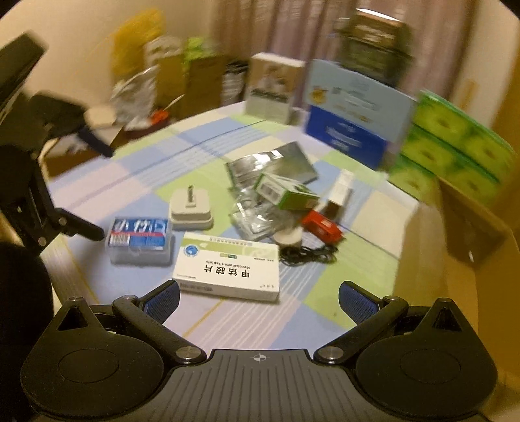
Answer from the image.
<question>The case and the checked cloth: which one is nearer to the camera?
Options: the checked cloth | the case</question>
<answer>the case</answer>
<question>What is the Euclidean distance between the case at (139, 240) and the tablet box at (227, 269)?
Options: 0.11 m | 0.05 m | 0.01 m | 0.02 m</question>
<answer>0.11 m</answer>
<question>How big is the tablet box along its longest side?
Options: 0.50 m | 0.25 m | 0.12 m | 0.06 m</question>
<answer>0.12 m</answer>
